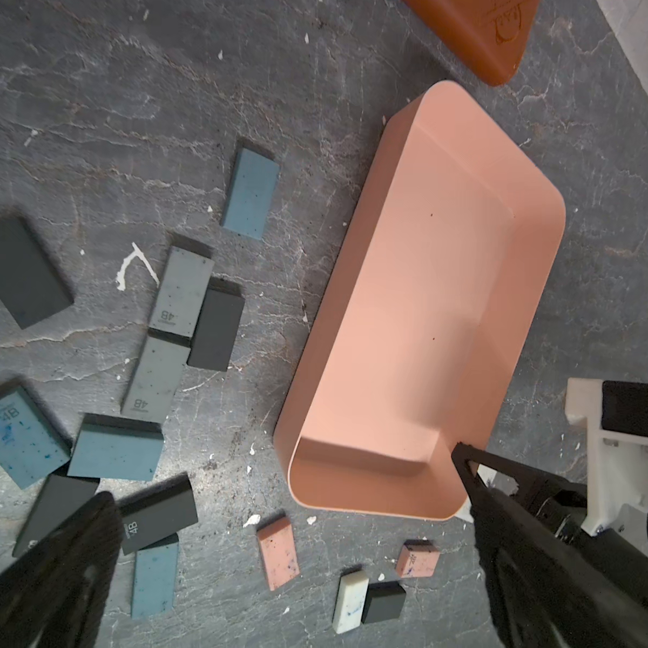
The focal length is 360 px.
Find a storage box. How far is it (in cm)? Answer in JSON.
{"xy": [425, 314], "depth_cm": 29.9}
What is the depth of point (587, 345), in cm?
43.8
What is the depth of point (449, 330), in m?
0.31
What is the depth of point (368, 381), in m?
0.28
